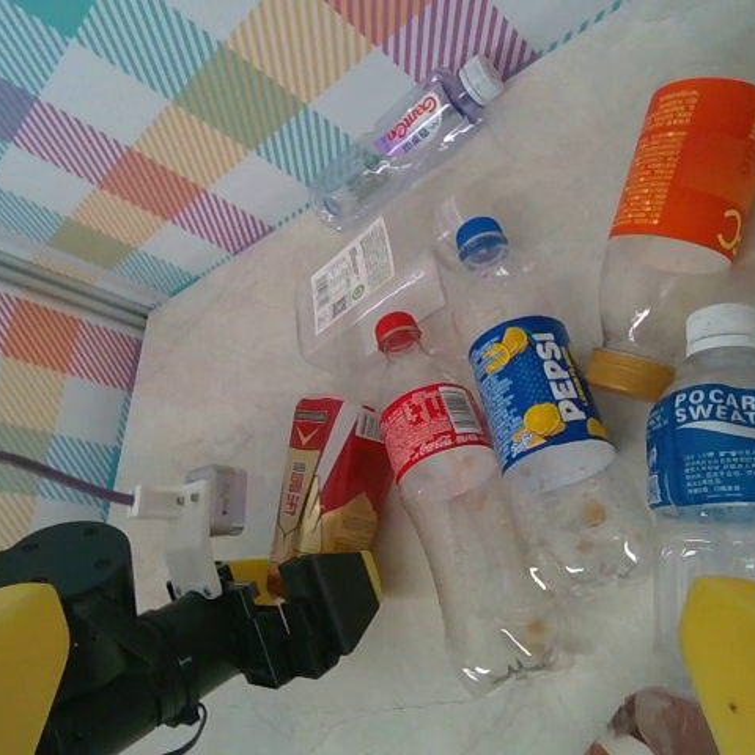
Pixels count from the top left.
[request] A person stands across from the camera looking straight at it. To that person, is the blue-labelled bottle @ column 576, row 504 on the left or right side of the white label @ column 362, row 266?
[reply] left
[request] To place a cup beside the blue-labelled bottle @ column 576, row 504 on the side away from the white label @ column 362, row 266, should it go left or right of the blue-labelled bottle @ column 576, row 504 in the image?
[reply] right
